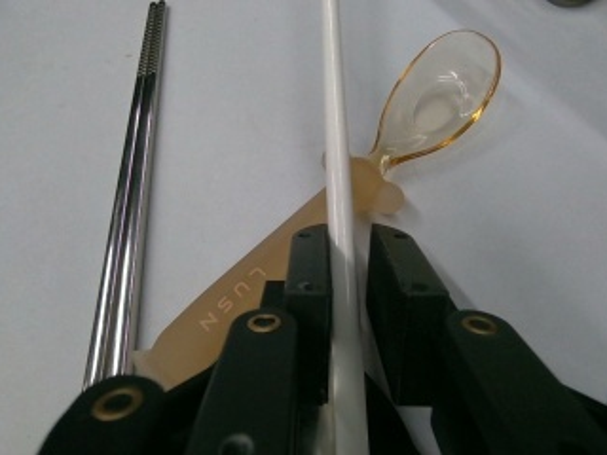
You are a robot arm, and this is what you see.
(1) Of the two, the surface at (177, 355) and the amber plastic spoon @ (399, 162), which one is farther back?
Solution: The amber plastic spoon @ (399, 162).
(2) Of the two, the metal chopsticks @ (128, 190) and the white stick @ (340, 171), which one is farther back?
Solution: The metal chopsticks.
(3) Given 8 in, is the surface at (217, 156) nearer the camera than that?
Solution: Yes.
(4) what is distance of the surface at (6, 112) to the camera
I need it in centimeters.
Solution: That's 15.6 cm.
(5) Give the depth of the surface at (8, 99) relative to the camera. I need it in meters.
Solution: Close to 0.159 m.
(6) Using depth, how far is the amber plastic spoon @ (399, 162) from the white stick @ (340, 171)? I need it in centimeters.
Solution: 2.6 cm
